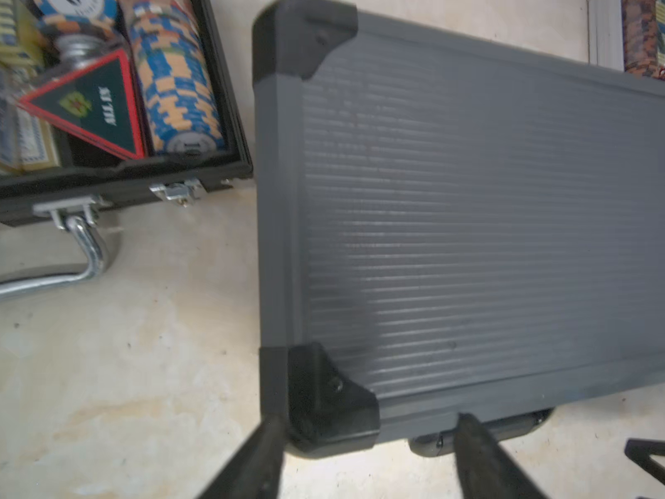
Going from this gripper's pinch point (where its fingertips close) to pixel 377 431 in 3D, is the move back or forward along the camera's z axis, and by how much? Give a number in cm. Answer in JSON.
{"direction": "forward", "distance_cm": 2.6}

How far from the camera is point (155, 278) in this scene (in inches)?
7.89

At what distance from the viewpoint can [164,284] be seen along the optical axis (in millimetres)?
201

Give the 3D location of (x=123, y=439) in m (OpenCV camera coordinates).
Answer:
(-0.129, 0.111, 0.184)

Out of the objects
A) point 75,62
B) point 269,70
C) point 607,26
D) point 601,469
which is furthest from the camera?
point 607,26

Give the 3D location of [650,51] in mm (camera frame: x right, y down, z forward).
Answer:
(347, -203, 277)

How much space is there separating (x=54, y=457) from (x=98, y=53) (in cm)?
22.1

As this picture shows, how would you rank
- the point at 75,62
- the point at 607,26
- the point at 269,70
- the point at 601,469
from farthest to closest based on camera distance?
the point at 607,26 > the point at 601,469 > the point at 75,62 > the point at 269,70

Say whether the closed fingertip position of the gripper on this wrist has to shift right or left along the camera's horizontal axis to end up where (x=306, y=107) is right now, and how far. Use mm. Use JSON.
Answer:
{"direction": "left", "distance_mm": 21}

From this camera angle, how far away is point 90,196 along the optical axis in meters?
0.172

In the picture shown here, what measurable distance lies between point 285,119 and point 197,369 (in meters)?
0.163

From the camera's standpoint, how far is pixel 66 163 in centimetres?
17.9

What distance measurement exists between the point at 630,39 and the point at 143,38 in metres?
0.470

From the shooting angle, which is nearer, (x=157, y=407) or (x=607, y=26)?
(x=157, y=407)

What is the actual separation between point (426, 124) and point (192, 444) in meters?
0.234

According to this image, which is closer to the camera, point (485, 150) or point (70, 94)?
point (485, 150)

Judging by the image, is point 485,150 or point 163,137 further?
point 163,137

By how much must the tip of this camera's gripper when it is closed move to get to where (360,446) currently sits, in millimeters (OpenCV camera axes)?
(3, 27, 25)

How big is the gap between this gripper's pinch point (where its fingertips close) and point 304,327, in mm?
41

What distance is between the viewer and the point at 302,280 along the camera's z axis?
12.3 centimetres

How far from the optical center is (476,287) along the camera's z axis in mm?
139

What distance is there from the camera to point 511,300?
142mm

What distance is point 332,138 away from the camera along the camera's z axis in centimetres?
13.5

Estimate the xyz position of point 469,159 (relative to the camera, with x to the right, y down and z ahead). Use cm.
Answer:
(7.7, -4.6, 14.9)

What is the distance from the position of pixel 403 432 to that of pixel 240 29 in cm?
28.3

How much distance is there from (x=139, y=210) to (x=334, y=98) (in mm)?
154

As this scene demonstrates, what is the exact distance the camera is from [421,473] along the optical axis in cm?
21.3
